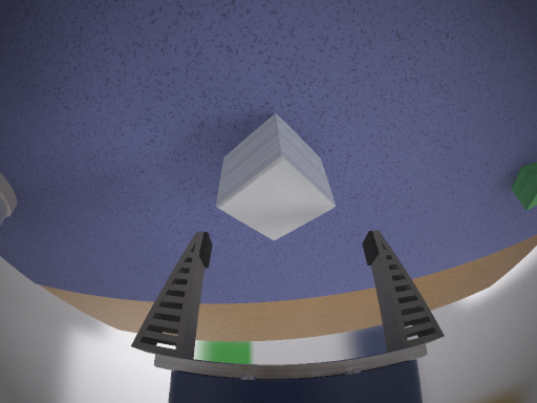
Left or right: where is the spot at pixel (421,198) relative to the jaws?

right

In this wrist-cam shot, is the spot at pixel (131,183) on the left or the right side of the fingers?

left

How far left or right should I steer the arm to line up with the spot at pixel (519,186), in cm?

31.2 centimetres right

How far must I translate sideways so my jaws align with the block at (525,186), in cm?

31.0 centimetres right

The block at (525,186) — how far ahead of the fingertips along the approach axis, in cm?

around 5.9 centimetres

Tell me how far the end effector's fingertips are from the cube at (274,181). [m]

around 0.031 metres

